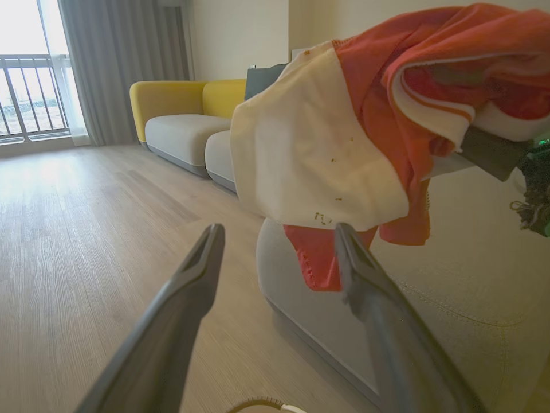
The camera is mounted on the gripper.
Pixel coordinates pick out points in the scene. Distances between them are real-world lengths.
Point <307, 36> lies at a distance from point <2, 262> of about 2068 mm.
In the real scene, point <0, 327> and point <497, 363> are separated by 1139 mm, point to point.
Depth comparison of point <497, 363> and point <220, 166>: the farther is point <220, 166>.
A string stretched from point <220, 166> to point <210, 376> would measure 1111 mm.
Seen from the camera, point <0, 327> lies at a depth of 777 mm.
Comparing how far point <307, 36> and point <210, 376> are from the camera, the farther is point <307, 36>.
Checking point <2, 262> against point <219, 323>, the one with less depth is point <219, 323>.
